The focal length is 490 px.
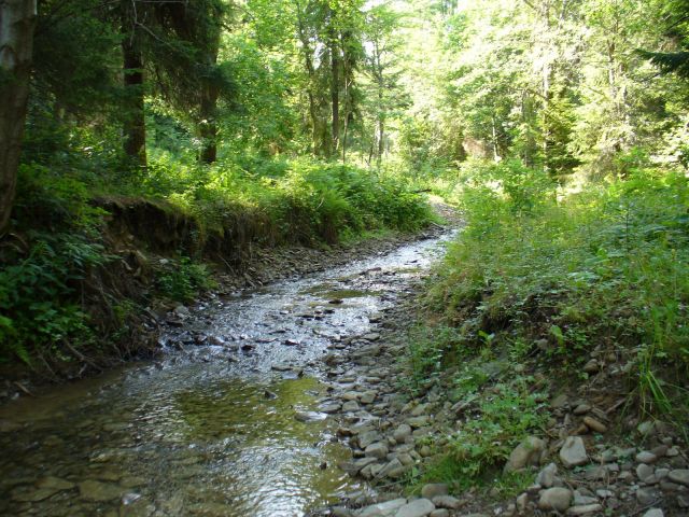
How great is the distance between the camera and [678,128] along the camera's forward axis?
525 inches

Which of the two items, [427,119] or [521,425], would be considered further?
[427,119]

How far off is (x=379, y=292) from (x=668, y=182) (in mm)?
5306

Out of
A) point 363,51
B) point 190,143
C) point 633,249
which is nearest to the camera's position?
point 633,249

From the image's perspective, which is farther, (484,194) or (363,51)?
(363,51)

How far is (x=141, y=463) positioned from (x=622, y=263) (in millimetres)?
4512

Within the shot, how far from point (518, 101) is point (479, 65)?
2628 millimetres

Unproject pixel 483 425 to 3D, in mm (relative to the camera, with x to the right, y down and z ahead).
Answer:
(995, 1195, 3467)

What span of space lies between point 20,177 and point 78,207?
2.25 feet

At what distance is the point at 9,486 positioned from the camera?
353 centimetres

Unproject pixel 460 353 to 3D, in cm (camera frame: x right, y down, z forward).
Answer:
(121, 100, 509)

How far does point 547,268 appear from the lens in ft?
17.1

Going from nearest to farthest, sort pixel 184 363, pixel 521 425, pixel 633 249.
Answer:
pixel 521 425 → pixel 633 249 → pixel 184 363

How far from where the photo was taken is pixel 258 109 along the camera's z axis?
51.5 ft

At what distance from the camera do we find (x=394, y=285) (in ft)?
33.9

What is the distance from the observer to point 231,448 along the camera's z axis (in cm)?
415

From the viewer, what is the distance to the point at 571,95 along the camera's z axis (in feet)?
75.0

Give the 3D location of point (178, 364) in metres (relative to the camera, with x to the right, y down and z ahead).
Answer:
(-2.10, 1.34, 6.14)

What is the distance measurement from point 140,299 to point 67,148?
250 centimetres

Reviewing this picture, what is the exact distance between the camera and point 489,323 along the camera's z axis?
204 inches

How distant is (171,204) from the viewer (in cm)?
934

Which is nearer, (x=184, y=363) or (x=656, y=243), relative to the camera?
(x=656, y=243)

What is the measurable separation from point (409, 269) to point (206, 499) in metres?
9.18
